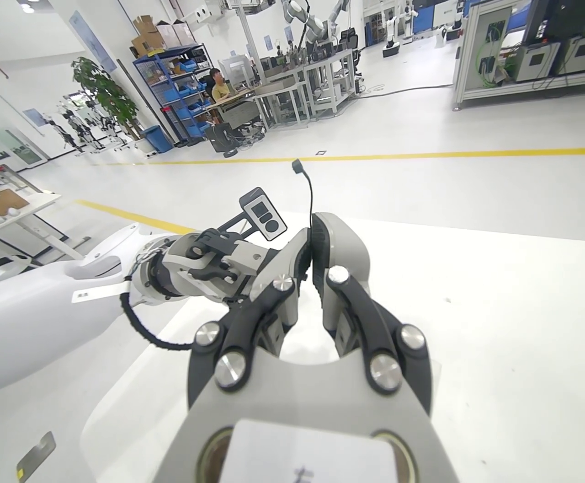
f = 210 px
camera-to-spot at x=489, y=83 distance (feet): 7
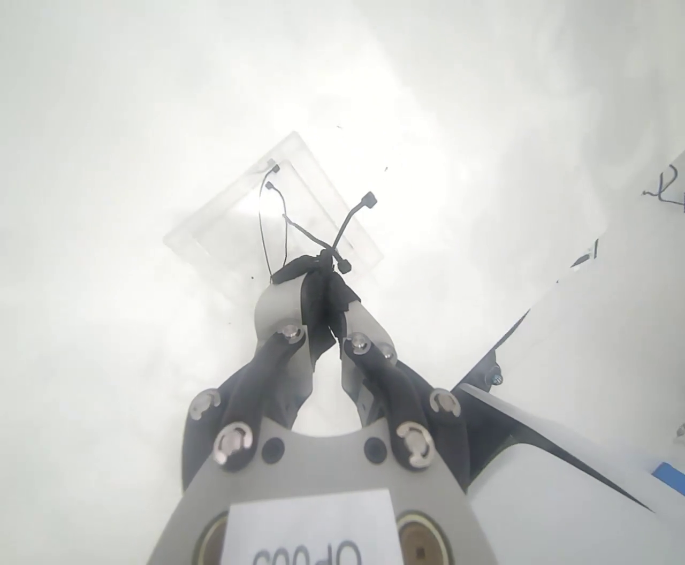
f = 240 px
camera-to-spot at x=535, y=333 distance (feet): 4
